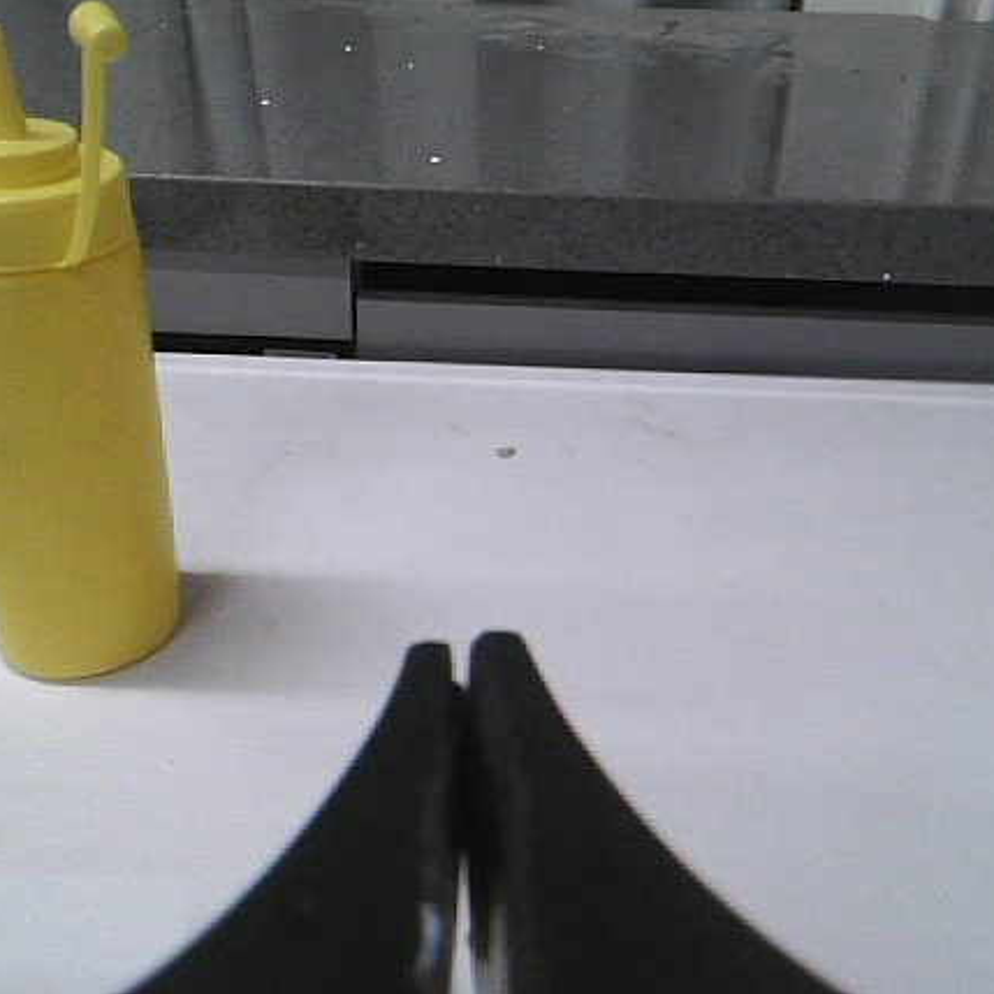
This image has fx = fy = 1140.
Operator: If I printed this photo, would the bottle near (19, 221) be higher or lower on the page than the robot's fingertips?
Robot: higher
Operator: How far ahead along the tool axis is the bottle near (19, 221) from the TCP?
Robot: 20.1 cm
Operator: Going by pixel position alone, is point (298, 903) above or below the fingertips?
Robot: below
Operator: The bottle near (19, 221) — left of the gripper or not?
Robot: yes
